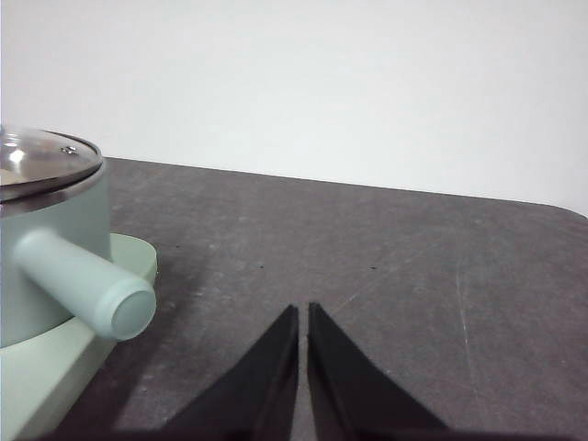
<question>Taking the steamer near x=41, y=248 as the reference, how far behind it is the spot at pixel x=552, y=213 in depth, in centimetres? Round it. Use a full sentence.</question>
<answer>The distance from the camera to the spot at pixel x=552, y=213 minus the distance to the steamer near x=41, y=248 comes out to 48 cm.</answer>
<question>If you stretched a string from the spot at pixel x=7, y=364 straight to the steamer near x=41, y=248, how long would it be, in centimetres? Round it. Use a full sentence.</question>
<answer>In the real scene, the spot at pixel x=7, y=364 and the steamer near x=41, y=248 are separated by 7 cm, point to point.</answer>
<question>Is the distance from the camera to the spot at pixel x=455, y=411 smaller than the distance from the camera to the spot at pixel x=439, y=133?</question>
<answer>yes</answer>
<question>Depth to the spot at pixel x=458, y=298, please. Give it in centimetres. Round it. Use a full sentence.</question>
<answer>The spot at pixel x=458, y=298 is at a depth of 43 cm.</answer>
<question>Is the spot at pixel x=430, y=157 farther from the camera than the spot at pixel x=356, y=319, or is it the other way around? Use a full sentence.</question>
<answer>Of the spot at pixel x=430, y=157 and the spot at pixel x=356, y=319, the more remote from the camera is the spot at pixel x=430, y=157.</answer>
